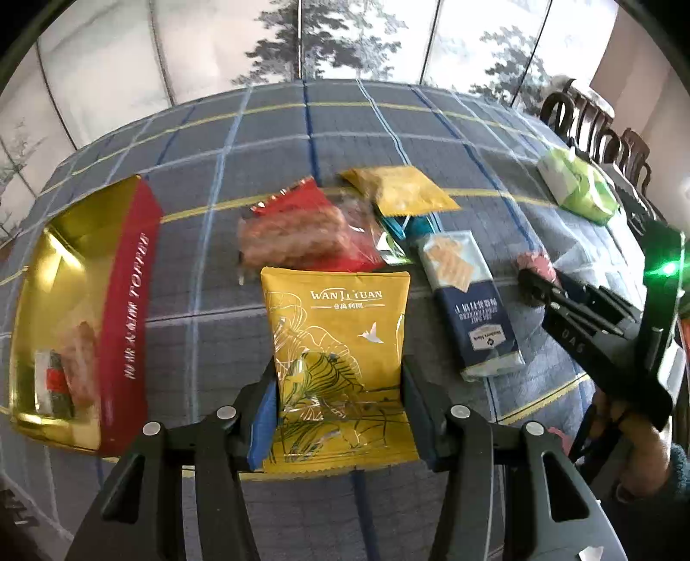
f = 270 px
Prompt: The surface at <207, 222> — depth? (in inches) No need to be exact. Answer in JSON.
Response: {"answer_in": 8}

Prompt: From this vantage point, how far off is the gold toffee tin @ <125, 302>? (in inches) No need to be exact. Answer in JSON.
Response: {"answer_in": 6}

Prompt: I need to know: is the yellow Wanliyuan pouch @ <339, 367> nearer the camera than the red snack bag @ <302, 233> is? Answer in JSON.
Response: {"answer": true}

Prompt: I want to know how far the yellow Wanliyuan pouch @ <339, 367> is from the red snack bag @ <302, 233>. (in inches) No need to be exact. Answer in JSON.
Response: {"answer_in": 4}

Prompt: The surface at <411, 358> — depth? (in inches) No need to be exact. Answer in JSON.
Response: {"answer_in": 4}

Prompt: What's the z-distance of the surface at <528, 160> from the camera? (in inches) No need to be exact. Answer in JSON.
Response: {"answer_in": 13}

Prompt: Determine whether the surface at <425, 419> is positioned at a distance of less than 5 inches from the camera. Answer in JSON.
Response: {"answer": true}

